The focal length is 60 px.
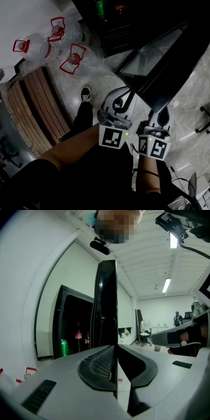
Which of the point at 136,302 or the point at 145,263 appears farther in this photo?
the point at 136,302

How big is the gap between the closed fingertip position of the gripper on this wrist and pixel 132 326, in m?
3.230

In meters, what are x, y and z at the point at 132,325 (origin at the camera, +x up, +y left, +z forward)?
(-0.538, -1.368, 2.909)

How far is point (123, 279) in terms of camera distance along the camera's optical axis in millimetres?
2258

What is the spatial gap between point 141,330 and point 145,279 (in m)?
2.428

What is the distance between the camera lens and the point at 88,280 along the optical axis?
1.163m

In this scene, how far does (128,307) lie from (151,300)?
1830mm

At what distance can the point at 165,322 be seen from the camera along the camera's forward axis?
2.508 m

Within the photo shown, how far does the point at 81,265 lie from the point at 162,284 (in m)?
3.620

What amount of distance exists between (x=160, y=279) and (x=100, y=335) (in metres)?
3.482

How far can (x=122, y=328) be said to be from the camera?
236.3cm

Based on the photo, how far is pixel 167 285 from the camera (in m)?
1.976

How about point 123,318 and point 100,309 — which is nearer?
point 100,309

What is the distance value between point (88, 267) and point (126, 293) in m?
2.205

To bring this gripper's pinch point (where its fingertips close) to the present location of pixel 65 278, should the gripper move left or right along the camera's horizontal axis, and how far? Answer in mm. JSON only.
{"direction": "left", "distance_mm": 658}

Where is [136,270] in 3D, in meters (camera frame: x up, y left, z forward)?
(1.770, -1.180, 1.890)

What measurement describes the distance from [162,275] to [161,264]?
637mm

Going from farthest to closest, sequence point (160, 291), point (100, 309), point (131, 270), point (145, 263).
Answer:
1. point (160, 291)
2. point (131, 270)
3. point (145, 263)
4. point (100, 309)

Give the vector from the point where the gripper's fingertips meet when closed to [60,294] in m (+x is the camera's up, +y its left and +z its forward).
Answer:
(0.130, 0.201, 0.111)

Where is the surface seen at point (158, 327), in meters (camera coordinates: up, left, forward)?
(-0.711, -2.994, 2.734)

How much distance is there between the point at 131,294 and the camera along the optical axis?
3.176 metres

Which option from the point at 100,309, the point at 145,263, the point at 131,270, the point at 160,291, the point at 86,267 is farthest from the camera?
the point at 160,291

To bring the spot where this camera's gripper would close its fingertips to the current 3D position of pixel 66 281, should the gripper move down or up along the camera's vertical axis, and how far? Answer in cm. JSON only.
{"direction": "up", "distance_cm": 57.2}

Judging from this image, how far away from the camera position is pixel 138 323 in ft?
9.203

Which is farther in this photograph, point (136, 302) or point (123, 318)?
point (136, 302)

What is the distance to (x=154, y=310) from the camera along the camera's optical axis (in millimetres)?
2945

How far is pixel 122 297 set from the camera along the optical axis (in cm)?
232.6
